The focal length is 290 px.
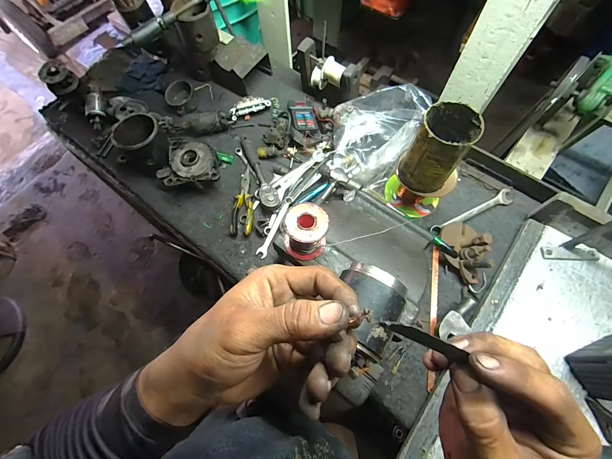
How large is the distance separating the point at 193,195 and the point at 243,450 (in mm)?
575

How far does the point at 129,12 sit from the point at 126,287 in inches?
50.76

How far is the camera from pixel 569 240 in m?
0.612

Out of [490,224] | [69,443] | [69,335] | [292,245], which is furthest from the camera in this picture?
[69,335]

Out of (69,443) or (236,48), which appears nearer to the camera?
(69,443)

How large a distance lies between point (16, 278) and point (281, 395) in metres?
1.906

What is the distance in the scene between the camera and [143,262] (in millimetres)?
1617

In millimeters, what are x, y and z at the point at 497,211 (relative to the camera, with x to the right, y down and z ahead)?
(462, -43, 708)

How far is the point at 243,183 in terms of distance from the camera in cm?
73.2

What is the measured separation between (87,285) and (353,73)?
1666mm

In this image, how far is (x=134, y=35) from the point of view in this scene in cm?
61.4

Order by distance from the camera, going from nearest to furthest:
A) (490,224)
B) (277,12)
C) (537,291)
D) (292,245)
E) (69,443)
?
1. (69,443)
2. (292,245)
3. (537,291)
4. (490,224)
5. (277,12)

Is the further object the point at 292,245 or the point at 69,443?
the point at 292,245

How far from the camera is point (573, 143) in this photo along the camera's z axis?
4.240 feet

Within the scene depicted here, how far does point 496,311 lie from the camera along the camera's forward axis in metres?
0.583

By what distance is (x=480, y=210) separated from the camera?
0.689 metres

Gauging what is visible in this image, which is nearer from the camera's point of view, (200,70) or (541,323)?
(541,323)

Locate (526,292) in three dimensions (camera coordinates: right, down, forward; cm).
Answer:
(44.5, 12.8, 59.2)

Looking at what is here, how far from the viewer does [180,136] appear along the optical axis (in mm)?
831

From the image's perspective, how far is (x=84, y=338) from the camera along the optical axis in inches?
57.26

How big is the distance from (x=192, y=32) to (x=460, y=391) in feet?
2.680

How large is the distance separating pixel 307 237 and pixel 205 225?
1.492 feet

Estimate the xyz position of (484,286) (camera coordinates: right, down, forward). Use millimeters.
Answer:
(382, 123, 629)
